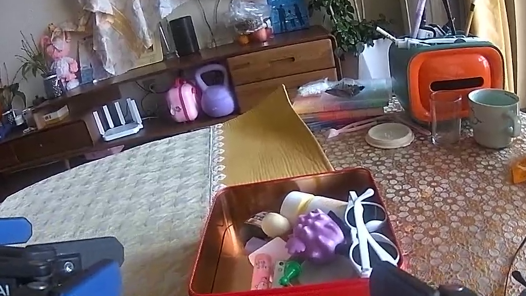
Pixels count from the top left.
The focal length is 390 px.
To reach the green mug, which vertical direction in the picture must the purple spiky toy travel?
Up
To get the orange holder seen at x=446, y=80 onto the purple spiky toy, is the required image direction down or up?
Down
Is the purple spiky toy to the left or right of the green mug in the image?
Left
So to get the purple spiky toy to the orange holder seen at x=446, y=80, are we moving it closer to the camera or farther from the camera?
Farther
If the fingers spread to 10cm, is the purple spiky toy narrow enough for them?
Yep
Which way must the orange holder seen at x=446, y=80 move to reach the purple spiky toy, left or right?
Left
